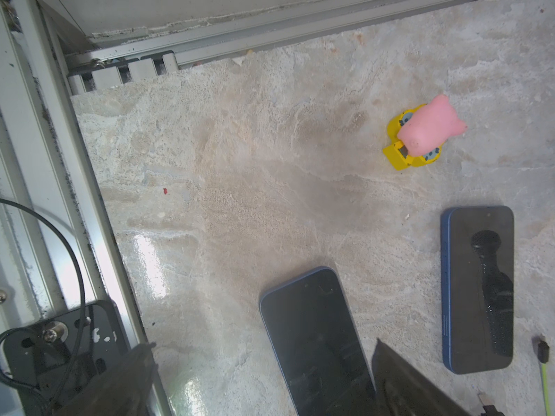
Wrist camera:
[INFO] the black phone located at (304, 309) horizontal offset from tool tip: 3.1 cm to the right
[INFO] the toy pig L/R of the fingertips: right
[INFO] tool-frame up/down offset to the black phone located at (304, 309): 5.9 cm down
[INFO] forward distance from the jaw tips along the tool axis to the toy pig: 12.3 cm
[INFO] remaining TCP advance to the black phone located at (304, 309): 7.2 cm
